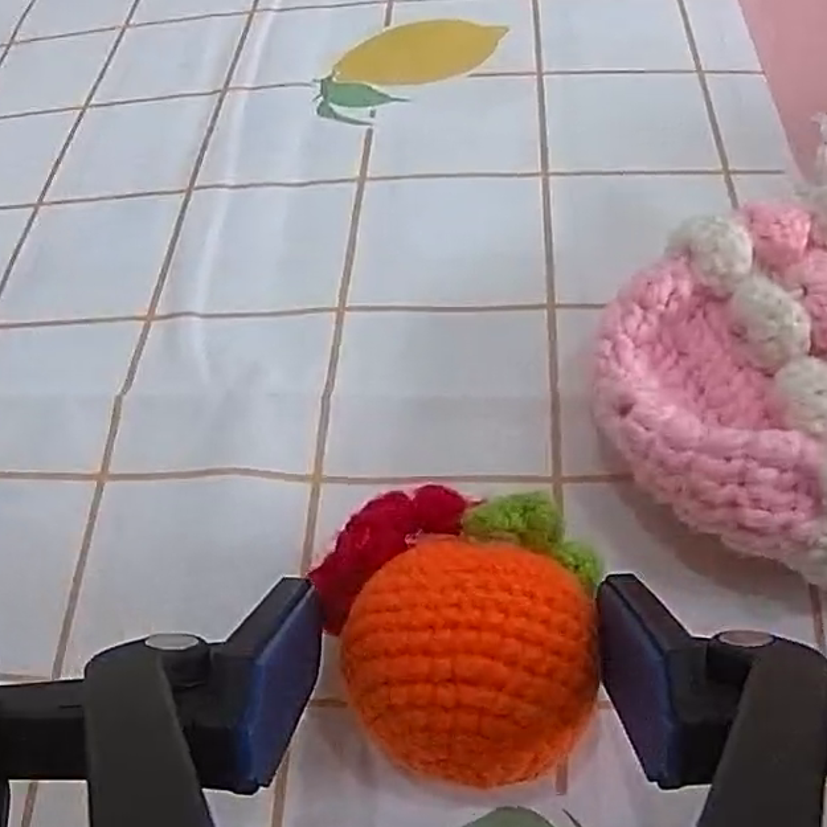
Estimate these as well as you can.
1. Relative to where the orange crocheted ball is in the frame, is the lemon-print checked cloth at (8, 297) up or down?
up
2. Taking the orange crocheted ball as the reference, is the lemon-print checked cloth at (8, 297) farther or closer from the camera's point of view?
farther
3. Is the orange crocheted ball slimmer than 60 mm? Reply YES or NO.
YES
4. To place the lemon-print checked cloth at (8, 297) at the orange crocheted ball, which direction across the image would it travel, left or right?
right
